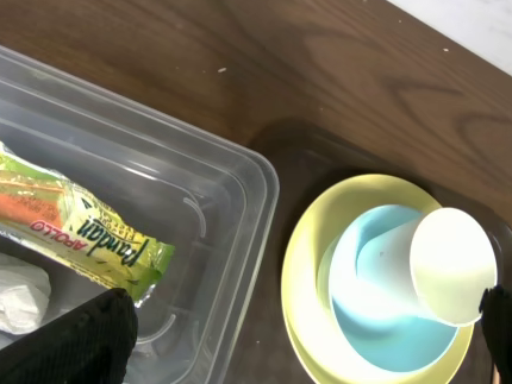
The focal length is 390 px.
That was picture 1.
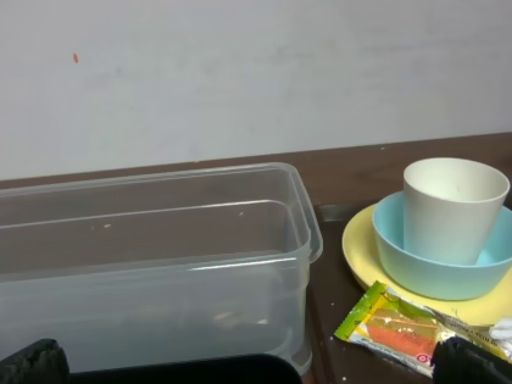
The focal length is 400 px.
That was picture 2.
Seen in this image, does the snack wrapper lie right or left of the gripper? right
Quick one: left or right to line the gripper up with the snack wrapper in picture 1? left
